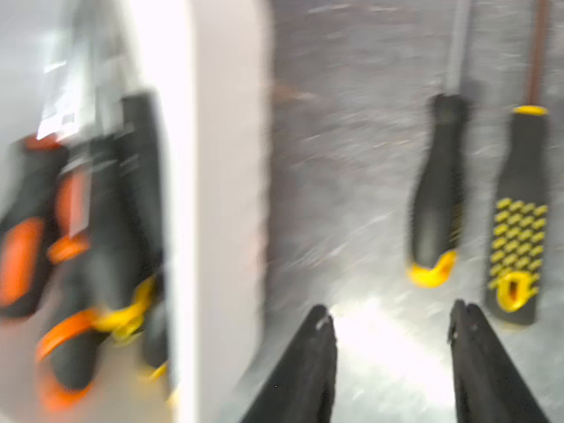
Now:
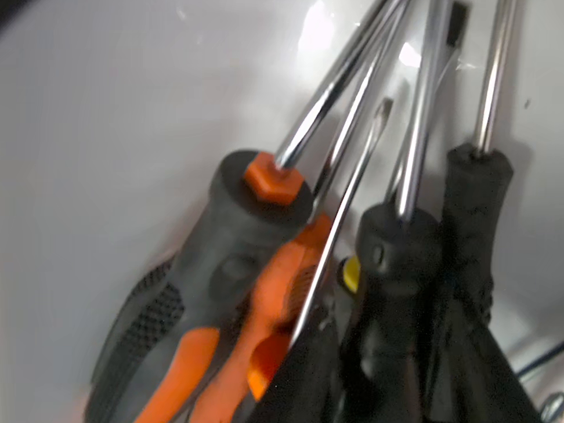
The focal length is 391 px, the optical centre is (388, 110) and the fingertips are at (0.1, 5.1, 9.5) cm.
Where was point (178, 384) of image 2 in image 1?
[32, 253]
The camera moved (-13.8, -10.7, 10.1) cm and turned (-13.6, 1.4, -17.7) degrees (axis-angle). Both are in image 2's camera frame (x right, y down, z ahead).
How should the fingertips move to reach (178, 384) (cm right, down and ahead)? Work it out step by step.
In image 1: (32, 253)
Lens distortion: small
Corrected for the turn = (32, 253) rotated by (13.6, -1.4, 17.7) degrees = (10, 44)
Shift in y = 44 - 384 = -340 px
Pixels from centre = 44 - 110 = -66 px
Depth = (focal length · move down - pixels from centre · move ahead) / shift = (391 · (-10.7) - (-66) · 10.1) / (-340) = (-4183.7 - (-666.6)) / (-340) = -3517.1 / (-340) = 10.3 cm
Right of the camera ≈ -5.5 cm
Down from the camera ≈ 6.8 cm
From the fingertips = (right, down, depth) - fingertips = (-5.5, 6.8, 10.3) - (0.1, 5.1, 9.5) = (-5.6, 1.7, 0.8) cm
Would closing now pinch that exact spot? no
